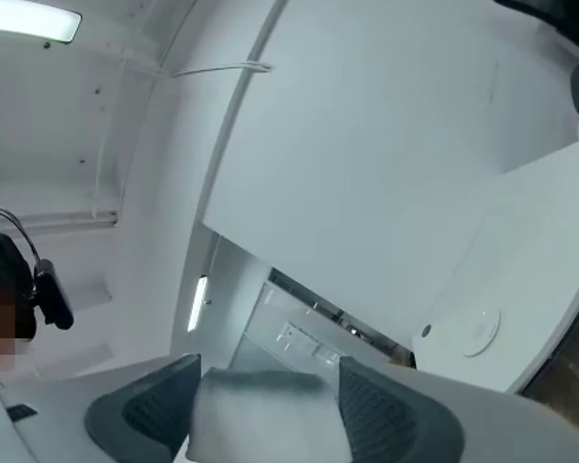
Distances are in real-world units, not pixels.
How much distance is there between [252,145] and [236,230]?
0.535 metres

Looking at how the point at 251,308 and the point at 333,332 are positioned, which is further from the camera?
the point at 251,308

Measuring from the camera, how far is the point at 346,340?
314.6cm

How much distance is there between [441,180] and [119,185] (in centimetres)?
267.7

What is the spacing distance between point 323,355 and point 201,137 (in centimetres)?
373.5

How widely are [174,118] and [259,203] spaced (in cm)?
107.5

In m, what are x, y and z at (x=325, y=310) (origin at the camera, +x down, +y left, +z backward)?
(1.337, -0.628, -3.367)

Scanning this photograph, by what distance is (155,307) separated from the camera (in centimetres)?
171.0

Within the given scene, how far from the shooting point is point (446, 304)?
73.2 centimetres

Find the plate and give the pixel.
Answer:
(474,328)

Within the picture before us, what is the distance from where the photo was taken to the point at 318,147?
3.440ft

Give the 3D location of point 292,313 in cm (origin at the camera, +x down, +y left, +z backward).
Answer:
(146.8, -6.5, -354.7)

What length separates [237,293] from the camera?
393.3cm

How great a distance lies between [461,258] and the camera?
2.593ft

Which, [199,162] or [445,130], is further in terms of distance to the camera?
[199,162]

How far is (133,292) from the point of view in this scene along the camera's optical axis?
1906 millimetres

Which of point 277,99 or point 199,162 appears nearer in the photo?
point 277,99

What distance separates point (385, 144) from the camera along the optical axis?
913 mm

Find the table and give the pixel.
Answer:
(519, 237)
